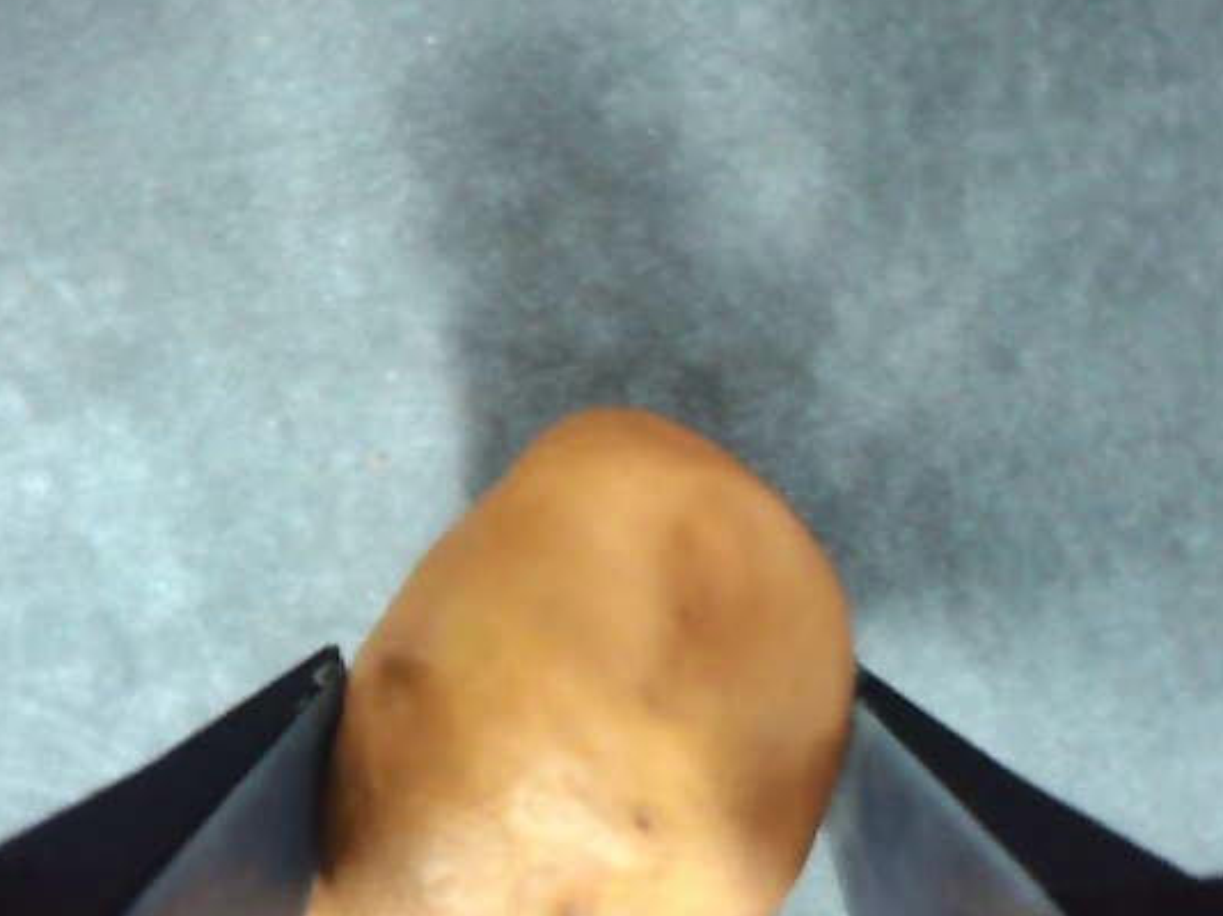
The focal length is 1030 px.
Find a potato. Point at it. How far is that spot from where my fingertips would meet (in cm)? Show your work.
Where the fingertips would meet: pixel (592, 672), depth: about 13.4 cm
Potato: pixel (598, 717), depth: about 8.9 cm
Ahead = object depth - fingertip depth = 8.9 - 13.4 = -4.5 cm
Right of the fingertips: about 0.1 cm
Down from the fingertips: about -0.5 cm
Distance = sqrt(ahead^2 + right^2 + down^2) = sqrt((-4.5)^2 + 0.1^2 + (-0.5)^2) = 4.5 cm
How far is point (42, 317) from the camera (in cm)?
17.5
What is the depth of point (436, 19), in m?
0.138
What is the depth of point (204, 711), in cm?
19.1
